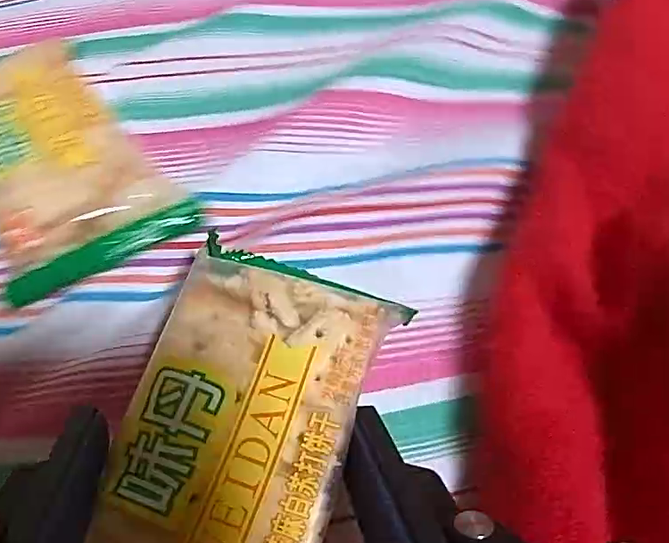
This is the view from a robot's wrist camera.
[INFO] measured distance the yellow-and-green cracker packet at column 252, row 364 to point column 268, row 42: 145 mm
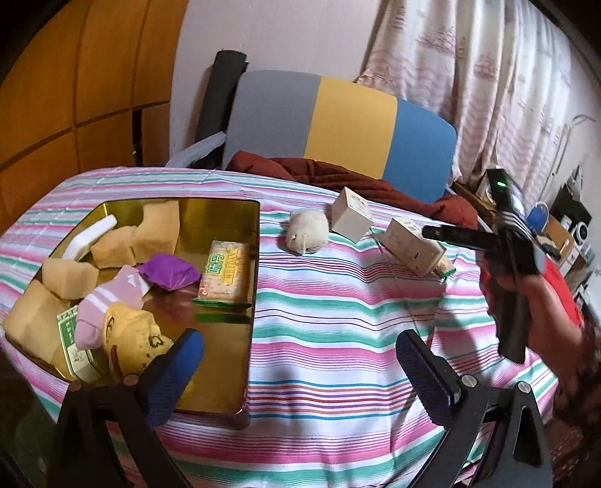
[INFO] measured distance point column 295, row 97 to the striped cloth at column 338, row 319: 988 mm
